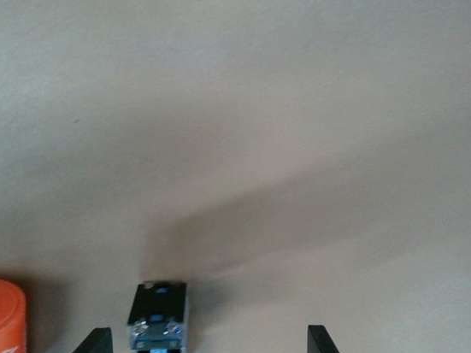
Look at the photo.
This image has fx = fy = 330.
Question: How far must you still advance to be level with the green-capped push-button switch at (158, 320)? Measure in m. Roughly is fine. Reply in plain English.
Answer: In the gripper's forward direction, the gap from the tips to the green-capped push-button switch at (158, 320) measures 0.01 metres.

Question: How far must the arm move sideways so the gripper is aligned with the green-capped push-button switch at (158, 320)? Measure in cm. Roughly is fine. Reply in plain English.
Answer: The side offset from the fingertips to the green-capped push-button switch at (158, 320) works out to 3 centimetres to the left.

